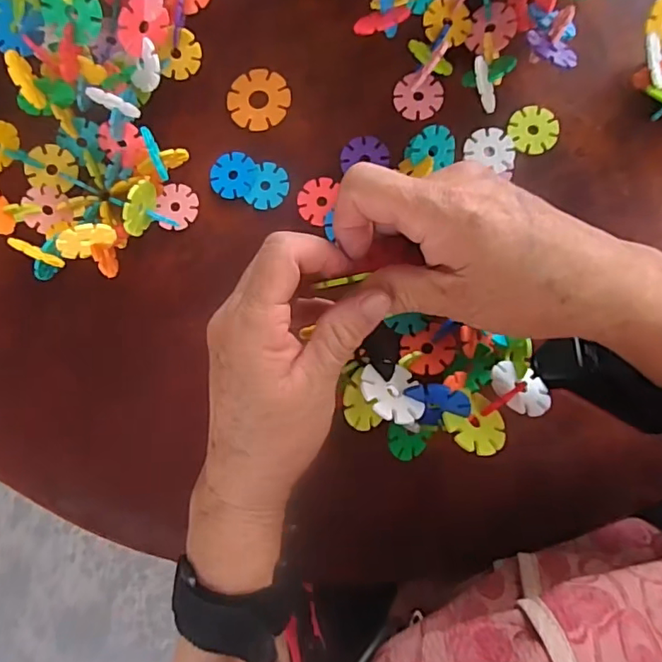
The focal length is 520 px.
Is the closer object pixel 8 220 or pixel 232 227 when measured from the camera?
pixel 8 220

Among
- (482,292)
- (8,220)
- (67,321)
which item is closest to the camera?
(482,292)

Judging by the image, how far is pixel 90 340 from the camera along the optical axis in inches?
13.56

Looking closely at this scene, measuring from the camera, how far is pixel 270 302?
0.700 ft

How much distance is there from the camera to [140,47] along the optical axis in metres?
0.283

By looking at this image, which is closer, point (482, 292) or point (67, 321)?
point (482, 292)

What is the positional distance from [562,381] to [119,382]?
0.269 m

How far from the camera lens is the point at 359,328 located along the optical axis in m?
0.226

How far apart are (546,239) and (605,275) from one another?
0.084 feet

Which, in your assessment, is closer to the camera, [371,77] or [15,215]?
[15,215]

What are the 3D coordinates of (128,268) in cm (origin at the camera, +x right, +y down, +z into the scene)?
(-13.9, -4.3, 34.5)

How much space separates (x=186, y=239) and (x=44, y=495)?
19.3 cm

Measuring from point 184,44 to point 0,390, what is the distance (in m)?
0.260

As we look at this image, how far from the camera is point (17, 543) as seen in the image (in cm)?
86.2

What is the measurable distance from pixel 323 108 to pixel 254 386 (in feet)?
0.750

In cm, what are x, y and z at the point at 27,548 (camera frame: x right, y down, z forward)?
(-51.5, 36.7, 86.1)

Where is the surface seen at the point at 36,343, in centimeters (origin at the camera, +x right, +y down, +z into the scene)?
(-20.3, 0.8, 34.3)

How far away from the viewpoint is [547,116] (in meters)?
0.349

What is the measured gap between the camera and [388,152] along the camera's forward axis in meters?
0.348

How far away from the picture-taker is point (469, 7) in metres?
0.339

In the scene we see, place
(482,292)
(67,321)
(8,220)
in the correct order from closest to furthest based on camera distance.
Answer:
(482,292) < (8,220) < (67,321)

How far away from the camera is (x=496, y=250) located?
20.2 centimetres

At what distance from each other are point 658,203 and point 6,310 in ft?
1.415
